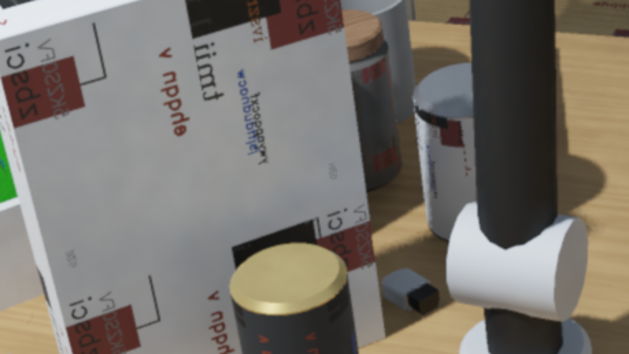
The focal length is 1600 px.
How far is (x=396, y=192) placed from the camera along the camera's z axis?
1182 mm

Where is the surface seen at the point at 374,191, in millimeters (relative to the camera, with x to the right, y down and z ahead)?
(45, 11, 1188)

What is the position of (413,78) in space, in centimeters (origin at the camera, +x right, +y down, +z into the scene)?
(7.9, -7.8, 127.6)

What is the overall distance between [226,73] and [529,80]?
0.171m

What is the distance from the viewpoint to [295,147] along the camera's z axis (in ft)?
3.083

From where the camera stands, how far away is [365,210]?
0.980 m

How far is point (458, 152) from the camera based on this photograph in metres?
1.064

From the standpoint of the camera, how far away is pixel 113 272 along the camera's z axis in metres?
0.926

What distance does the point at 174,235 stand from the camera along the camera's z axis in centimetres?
93.2

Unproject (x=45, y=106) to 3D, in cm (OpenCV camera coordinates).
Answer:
(-14.3, -3.8, 86.4)

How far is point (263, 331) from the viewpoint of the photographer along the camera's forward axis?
876 millimetres

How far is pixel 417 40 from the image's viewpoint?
1394 millimetres

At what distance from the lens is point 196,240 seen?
94.0 cm
